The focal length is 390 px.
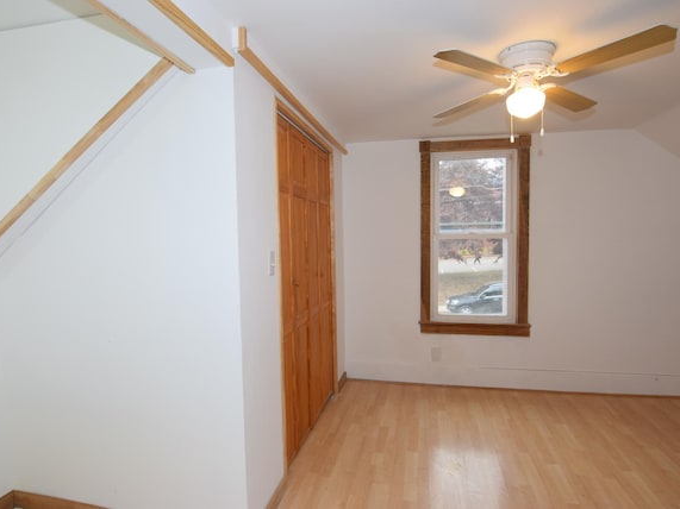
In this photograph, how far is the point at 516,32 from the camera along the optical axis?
1.78 meters

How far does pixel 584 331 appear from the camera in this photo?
3625 millimetres

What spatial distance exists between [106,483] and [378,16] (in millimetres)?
2630

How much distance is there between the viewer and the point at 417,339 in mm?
3885

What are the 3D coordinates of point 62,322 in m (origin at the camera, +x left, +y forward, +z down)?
(1.46, 2.06, 0.36)

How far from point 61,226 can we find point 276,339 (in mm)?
1257

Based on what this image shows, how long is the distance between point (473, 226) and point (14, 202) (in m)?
3.46

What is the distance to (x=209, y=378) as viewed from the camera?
1.83m

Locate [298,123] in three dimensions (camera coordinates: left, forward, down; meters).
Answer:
(0.27, 2.57, -0.86)

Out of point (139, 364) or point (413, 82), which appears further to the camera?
point (413, 82)

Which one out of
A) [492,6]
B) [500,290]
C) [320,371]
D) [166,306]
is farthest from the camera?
[500,290]

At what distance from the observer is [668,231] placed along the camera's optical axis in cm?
348

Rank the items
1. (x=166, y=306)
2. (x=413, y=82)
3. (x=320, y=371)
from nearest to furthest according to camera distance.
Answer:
(x=166, y=306), (x=413, y=82), (x=320, y=371)

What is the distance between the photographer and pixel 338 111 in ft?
9.56

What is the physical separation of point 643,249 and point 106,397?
4.26 meters

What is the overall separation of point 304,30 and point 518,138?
2.59 metres

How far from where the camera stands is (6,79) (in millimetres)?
1928

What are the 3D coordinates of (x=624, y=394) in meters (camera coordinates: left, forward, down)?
(-2.58, 3.57, 1.27)

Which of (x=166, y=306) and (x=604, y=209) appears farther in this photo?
(x=604, y=209)

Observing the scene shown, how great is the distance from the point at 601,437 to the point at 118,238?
11.2ft

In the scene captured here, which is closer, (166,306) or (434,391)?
(166,306)

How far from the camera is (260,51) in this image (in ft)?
6.31

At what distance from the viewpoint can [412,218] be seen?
385 cm
